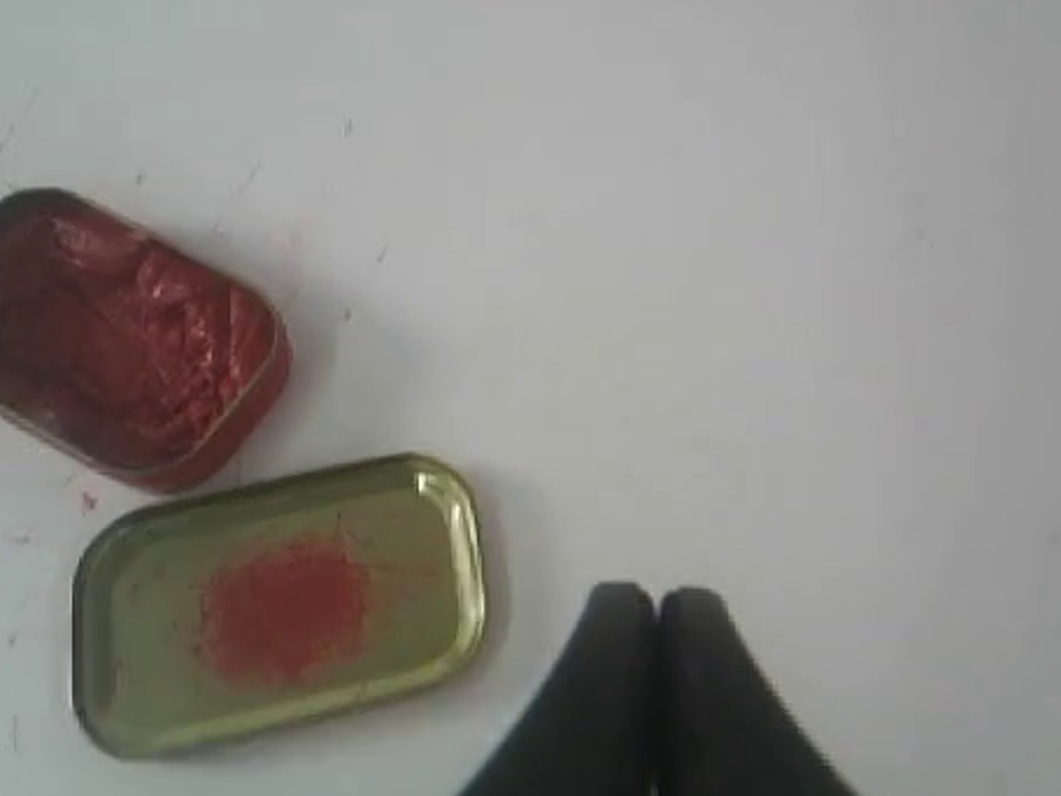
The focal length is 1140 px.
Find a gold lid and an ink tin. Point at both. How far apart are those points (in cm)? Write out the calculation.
Gold lid: at (278, 603), depth ~ 39.2 cm
Ink tin: at (105, 336), depth ~ 42.9 cm
Gap in the image plane ~ 12.0 cm
Depth gap = 42.9 - 39.2 = 3.7 cm
Total distance = sqrt(gap in the image plane**2 + depth gap**2) = sqrt(12.0**2 + 3.7**2) = 12.6 cm
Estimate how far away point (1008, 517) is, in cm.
41.4
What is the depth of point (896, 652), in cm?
39.2
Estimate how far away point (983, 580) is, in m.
0.404
